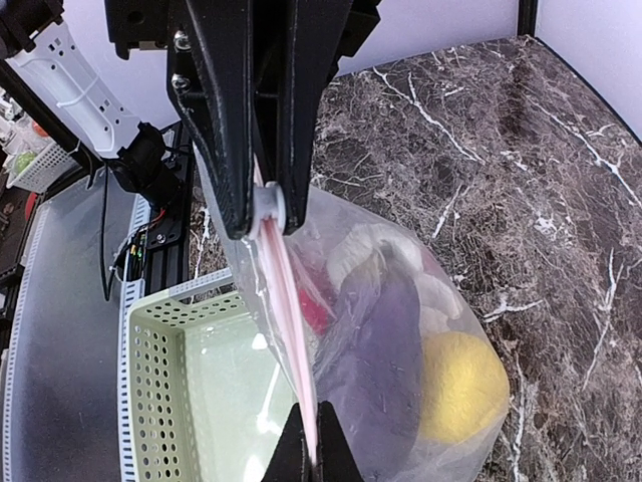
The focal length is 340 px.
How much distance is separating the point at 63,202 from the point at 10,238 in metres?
2.541

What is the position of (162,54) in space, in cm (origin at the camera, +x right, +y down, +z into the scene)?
(-27.7, -34.7, 53.4)

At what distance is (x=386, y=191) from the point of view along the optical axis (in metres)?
0.427

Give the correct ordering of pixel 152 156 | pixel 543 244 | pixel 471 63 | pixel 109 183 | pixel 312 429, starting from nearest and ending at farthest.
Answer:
pixel 312 429
pixel 543 244
pixel 152 156
pixel 471 63
pixel 109 183

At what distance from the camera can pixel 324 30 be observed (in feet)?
0.276

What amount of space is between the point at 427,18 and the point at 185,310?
638 mm

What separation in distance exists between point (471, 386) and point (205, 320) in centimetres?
30.5

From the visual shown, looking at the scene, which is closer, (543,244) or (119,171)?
(543,244)

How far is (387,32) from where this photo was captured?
1.813ft

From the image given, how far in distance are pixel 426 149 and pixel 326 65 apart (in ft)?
1.296

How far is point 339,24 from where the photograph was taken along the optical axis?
86 millimetres

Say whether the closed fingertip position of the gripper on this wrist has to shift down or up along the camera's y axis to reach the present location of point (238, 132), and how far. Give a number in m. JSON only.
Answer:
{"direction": "up", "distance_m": 0.079}

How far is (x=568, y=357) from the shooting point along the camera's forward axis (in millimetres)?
268

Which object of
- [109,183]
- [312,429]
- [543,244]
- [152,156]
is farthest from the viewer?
[109,183]

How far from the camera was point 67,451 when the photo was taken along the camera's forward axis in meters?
0.366

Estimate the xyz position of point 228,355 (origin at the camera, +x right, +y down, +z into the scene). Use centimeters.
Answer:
(-9.5, 13.1, 37.3)

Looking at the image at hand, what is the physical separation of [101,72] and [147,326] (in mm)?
509

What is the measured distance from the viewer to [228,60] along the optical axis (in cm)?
7.6

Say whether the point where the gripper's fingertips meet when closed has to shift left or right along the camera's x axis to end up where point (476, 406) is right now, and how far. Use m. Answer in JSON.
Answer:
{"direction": "right", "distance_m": 0.107}

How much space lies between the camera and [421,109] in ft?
1.578

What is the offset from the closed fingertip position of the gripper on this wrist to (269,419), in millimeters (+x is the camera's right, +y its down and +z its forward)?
(-44, 133, 232)

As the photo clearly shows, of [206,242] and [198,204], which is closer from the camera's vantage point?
[206,242]

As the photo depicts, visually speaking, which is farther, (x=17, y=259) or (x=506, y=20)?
(x=17, y=259)

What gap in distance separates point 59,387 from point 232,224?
573 mm

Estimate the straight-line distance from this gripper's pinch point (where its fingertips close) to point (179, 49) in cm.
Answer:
12.4

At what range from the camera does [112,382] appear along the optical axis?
1.324 feet

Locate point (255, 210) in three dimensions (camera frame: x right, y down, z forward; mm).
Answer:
(-14, -8, 88)
